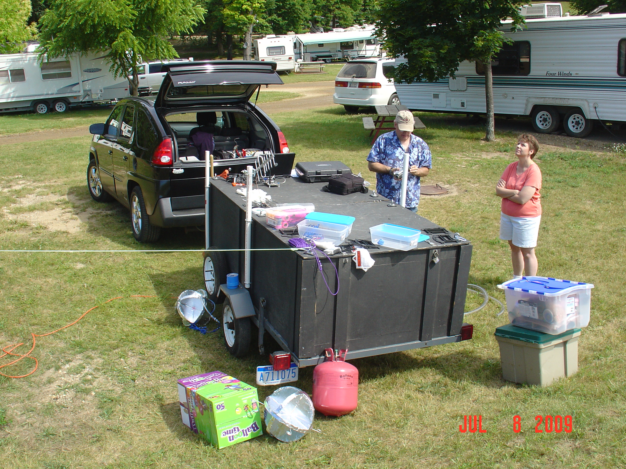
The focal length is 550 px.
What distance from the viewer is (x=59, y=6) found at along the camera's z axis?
1970cm

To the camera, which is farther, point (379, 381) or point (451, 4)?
point (451, 4)

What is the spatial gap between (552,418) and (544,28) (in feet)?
39.5

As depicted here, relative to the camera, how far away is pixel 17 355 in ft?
14.7

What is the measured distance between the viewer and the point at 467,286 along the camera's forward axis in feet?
18.5

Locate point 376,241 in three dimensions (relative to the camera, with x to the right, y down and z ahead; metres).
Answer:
(0.43, 0.05, 3.77)

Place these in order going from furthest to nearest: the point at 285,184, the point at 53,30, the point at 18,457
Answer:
the point at 53,30 > the point at 285,184 > the point at 18,457

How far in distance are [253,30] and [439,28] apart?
36.6 meters

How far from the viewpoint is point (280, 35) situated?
156 feet

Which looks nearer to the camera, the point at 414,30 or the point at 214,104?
the point at 214,104

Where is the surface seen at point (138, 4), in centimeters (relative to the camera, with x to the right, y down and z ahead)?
(-611, -804, 1934)

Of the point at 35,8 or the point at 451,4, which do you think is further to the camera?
the point at 35,8

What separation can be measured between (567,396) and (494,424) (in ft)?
2.12

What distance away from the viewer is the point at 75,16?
18766 mm

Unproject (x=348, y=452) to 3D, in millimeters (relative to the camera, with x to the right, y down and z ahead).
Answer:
(212, 1308, 3312)

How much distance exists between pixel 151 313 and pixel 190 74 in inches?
99.0

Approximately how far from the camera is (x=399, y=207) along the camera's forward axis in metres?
4.71

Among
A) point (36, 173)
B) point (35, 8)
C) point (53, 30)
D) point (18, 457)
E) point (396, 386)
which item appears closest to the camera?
point (18, 457)

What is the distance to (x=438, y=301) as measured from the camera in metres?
3.92

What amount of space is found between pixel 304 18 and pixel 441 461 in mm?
50241

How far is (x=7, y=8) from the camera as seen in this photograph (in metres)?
22.7

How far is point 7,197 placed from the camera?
927cm

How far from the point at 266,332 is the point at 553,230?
468 cm
